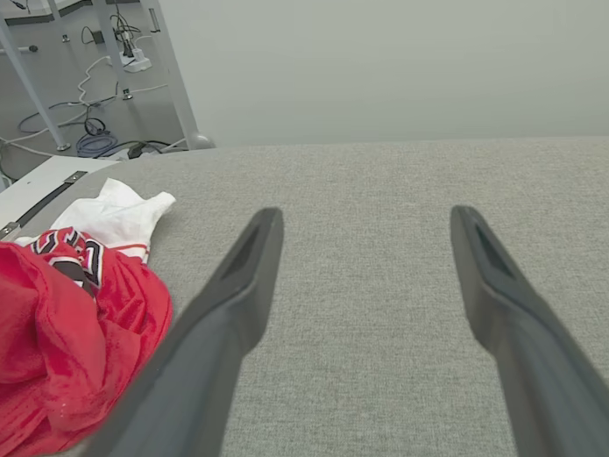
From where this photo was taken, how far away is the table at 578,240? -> Estimated at 29.2 cm.
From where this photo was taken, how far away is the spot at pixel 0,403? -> Estimated at 23.8 cm.
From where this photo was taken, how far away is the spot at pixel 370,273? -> Estimated at 29.8 cm.
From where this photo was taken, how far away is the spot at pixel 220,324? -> Estimated at 7.7 cm.
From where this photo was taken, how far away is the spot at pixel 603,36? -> Estimated at 52.6 cm.
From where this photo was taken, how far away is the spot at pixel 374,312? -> Estimated at 27.5 cm.
